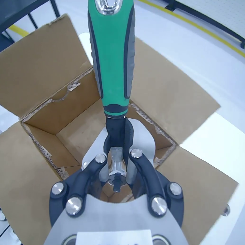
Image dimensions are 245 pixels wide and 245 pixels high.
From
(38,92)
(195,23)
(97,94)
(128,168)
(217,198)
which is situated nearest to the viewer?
(128,168)

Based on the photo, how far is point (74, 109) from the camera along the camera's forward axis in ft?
1.234

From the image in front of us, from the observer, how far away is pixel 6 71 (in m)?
0.207

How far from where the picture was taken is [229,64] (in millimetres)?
1392

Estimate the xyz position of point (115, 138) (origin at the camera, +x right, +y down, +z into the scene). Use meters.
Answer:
(-0.008, 0.015, 0.110)

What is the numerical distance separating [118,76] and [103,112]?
0.360 metres

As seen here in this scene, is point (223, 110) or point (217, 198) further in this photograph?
point (223, 110)

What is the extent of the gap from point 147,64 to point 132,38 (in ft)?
0.851

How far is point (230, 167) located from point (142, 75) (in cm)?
46.0

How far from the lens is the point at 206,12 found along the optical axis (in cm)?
144.0

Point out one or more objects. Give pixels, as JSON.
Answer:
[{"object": "green-handled wrench", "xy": [112, 57]}]

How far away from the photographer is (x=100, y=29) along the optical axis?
0.060 meters

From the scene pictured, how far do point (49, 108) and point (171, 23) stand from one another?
2.164m

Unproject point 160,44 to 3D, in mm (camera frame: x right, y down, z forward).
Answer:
(488, -1026, 1460)

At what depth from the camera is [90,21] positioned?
5.9 cm

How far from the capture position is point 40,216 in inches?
7.43

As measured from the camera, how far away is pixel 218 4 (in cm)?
127.9

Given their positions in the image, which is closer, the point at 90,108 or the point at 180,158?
the point at 180,158
